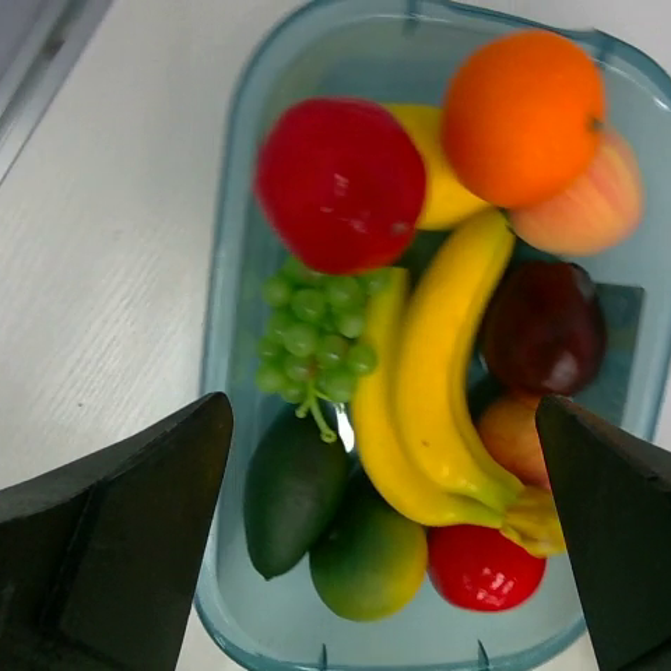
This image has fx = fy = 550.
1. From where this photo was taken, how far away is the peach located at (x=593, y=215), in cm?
About 29.5 centimetres.
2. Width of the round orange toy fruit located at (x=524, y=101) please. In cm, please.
About 7.3 centimetres.
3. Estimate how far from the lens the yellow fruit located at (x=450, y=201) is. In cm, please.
About 29.5 centimetres.
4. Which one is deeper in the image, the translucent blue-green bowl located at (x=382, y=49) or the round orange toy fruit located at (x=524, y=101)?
The translucent blue-green bowl.
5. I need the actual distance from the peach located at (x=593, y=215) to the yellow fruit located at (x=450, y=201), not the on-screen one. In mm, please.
About 78 millimetres.
